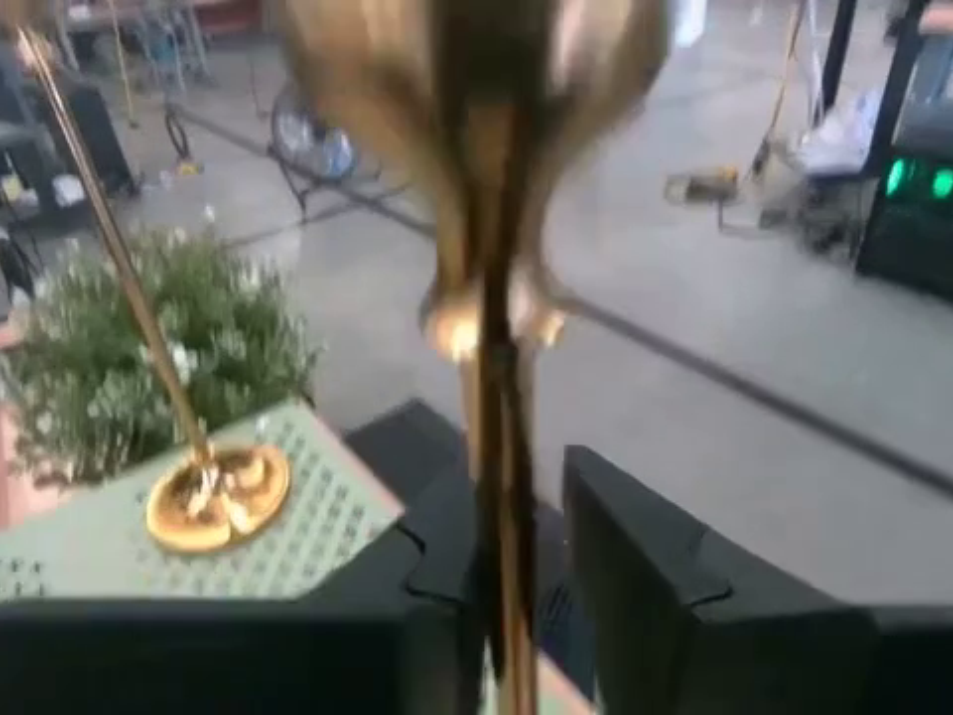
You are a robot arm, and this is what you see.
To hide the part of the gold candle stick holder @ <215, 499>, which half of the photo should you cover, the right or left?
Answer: left
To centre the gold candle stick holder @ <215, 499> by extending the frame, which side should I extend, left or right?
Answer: left
